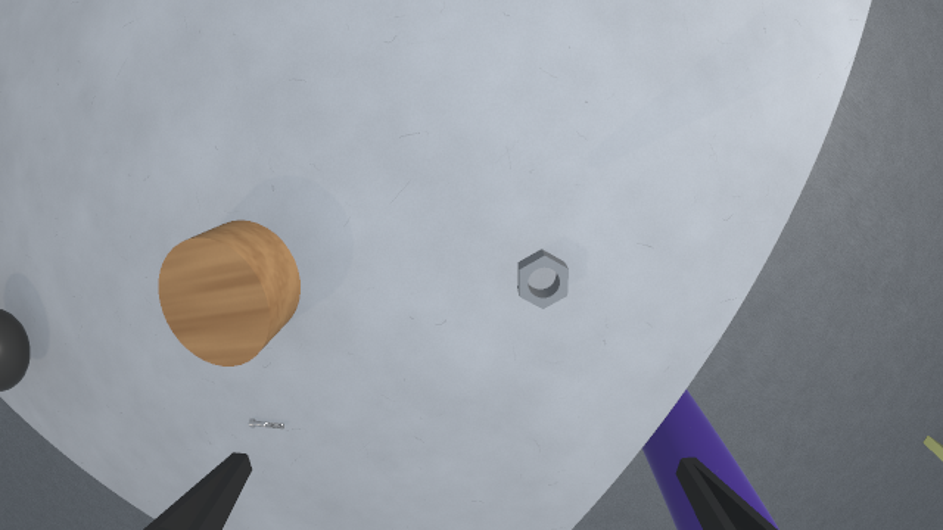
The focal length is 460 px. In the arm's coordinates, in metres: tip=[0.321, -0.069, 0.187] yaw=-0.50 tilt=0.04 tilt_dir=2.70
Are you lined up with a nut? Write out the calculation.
Nut: pixel (548, 292)
Spot straight below the gripper: (474, 305)
Error right in the image ≈ 0.030 m
Error up in the image ≈ 0.008 m
Image right, in the arm's axes = (cos(yaw), sin(yaw)) = (cos(-0.50), sin(-0.50)) = (0.878, -0.479)
Image up, in the arm's axes = (-sin(yaw), cos(yaw)) = (0.479, 0.878)
Move = error right · image right + error up · image up = 0.030 · (0.878, -0.479) + 0.008 · (0.479, 0.878) = (0.030, -0.007) m
New position = tip + move = (0.321, -0.069) + (0.030, -0.007) = (0.351, -0.076) m
Length of the move = √(0.030² + (-0.007)²) = 0.031 m
Lined up (within 0.02 m)? 0.031 ≥ 0.02, so no
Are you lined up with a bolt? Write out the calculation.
Bolt: pixel (265, 424)
Spot straight below the gripper: (474, 305)
Error right in the image ≈ -0.107 m
Error up in the image ≈ -0.071 m
Image right, in the arm's axes = (cos(yaw), sin(yaw)) = (cos(-0.50), sin(-0.50)) = (0.878, -0.479)
Image up, in the arm's axes = (-sin(yaw), cos(yaw)) = (0.479, 0.878)
Move = error right · image right + error up · image up = -0.107 · (0.878, -0.479) + (-0.071) · (0.479, 0.878) = (-0.128, -0.011) m
New position = tip + move = (0.321, -0.069) + (-0.128, -0.011) = (0.193, -0.080) m
Length of the move = √((-0.128)² + (-0.011)²) = 0.128 m
Lined up (within 0.02 m)? 0.128 ≥ 0.02, so no
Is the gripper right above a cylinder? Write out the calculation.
Cylinder: pixel (229, 292)
Spot straight below the gripper: (474, 305)
Error right in the image ≈ -0.093 m
Error up in the image ≈ 0.014 m
Image right, in the arm's axes = (cos(yaw), sin(yaw)) = (cos(-0.50), sin(-0.50)) = (0.878, -0.479)
Image up, in the arm's axes = (-sin(yaw), cos(yaw)) = (0.479, 0.878)
Move = error right · image right + error up · image up = -0.093 · (0.878, -0.479) + 0.014 · (0.479, 0.878) = (-0.075, 0.057) m
New position = tip + move = (0.321, -0.069) + (-0.075, 0.057) = (0.246, -0.012) m
Length of the move = √((-0.075)² + 0.057²) = 0.094 m
Lined up (within 0.02 m)? 0.094 ≥ 0.02, so no
